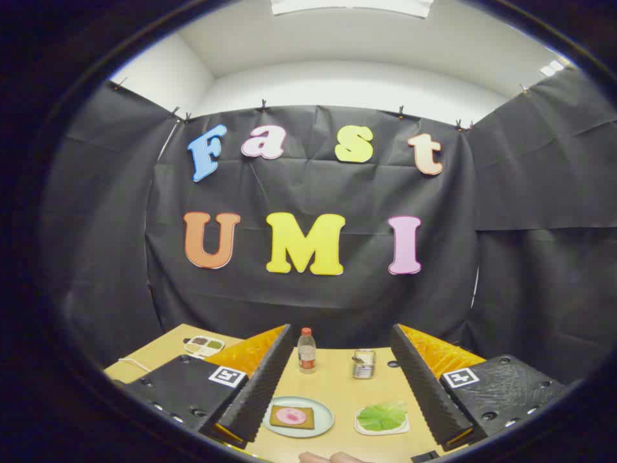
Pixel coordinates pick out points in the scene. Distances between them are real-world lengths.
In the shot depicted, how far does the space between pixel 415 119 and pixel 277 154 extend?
0.820 meters

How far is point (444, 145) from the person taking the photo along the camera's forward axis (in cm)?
88.3

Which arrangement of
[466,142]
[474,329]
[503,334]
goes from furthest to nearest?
[466,142] → [474,329] → [503,334]

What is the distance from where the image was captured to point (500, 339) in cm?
48.2

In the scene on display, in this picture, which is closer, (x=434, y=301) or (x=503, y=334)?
(x=503, y=334)

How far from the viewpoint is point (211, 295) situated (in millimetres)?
916

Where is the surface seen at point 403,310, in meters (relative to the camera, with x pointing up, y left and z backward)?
(-0.455, -0.459, -0.882)

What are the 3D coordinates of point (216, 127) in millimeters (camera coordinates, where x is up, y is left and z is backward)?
(699, 583, -989)

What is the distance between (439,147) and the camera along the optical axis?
2.904ft

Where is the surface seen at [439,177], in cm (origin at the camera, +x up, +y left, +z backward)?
(33.4, -66.5, -88.1)

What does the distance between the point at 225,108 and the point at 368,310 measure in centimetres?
158.0

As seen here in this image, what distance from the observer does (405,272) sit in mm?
876

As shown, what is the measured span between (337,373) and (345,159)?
41.54 inches

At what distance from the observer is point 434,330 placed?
83.2cm

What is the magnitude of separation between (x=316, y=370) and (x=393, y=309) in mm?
514

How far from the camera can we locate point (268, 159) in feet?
3.153

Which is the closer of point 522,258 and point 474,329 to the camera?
point 522,258

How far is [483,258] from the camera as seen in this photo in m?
0.762

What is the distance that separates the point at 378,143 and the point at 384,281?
79.6cm

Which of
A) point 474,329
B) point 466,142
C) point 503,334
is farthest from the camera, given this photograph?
point 466,142

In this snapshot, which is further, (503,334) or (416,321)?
(416,321)

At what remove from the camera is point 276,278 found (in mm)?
927

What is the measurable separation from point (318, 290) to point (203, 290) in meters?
0.590
